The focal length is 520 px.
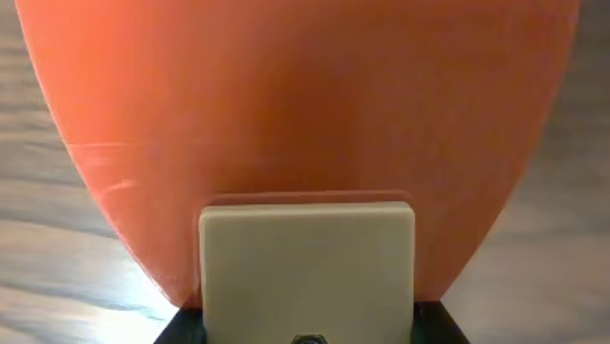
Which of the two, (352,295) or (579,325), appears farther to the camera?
(579,325)

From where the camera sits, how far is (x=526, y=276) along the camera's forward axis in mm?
155

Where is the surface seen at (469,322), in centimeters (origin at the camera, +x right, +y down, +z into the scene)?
(4.9, 4.5, 15.9)

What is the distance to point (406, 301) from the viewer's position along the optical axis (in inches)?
3.20

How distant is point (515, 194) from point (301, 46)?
9.7 centimetres

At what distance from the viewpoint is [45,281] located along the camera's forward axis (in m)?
0.17

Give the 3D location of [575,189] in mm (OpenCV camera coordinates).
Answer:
(76, 5, 150)

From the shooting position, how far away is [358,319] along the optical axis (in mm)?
81

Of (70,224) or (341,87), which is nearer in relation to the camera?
(341,87)

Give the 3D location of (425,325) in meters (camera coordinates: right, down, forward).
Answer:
(0.019, 0.024, 0.082)

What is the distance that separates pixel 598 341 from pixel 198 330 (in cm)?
12.8

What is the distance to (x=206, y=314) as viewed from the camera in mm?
81

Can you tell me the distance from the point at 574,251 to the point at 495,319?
3.0cm

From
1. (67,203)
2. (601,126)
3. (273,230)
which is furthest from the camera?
(67,203)

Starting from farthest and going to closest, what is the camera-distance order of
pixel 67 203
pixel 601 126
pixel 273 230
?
pixel 67 203
pixel 601 126
pixel 273 230

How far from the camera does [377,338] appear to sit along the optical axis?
0.268 feet

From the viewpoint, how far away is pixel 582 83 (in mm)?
146

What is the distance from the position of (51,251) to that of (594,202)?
0.560 ft

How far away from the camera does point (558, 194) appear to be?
15.1 centimetres

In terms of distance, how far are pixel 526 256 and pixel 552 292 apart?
0.043ft

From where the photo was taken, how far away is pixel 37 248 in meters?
0.17

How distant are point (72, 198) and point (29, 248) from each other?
2.5cm

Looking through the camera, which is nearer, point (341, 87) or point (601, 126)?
point (341, 87)
